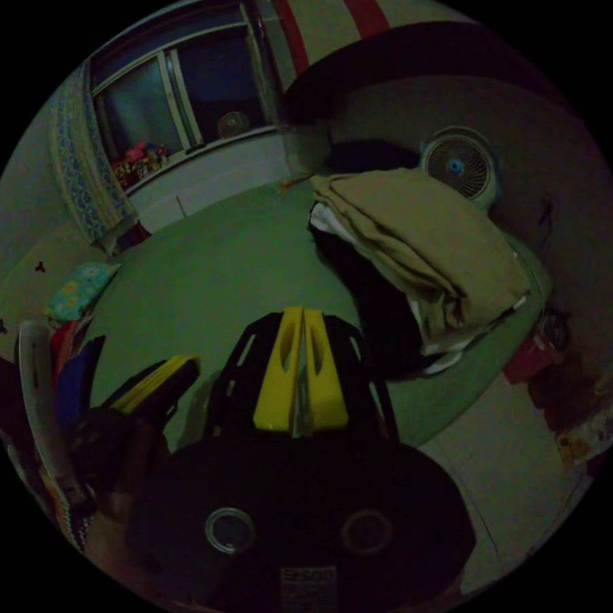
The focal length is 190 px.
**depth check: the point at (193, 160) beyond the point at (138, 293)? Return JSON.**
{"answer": true}

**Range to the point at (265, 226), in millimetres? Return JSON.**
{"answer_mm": 725}

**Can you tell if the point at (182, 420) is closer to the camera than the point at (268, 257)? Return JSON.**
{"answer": true}

